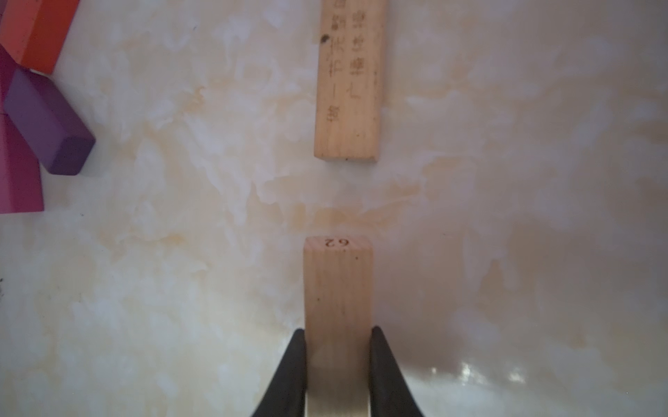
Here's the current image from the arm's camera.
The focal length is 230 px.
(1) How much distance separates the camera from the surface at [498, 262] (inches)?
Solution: 3.6
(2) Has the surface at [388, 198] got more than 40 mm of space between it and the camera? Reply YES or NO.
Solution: YES
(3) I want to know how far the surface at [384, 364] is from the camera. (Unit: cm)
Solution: 7.3
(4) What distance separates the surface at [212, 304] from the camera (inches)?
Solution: 5.1
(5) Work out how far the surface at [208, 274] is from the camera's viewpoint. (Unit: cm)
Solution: 13.0
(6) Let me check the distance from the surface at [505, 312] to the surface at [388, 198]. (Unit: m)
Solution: 0.061
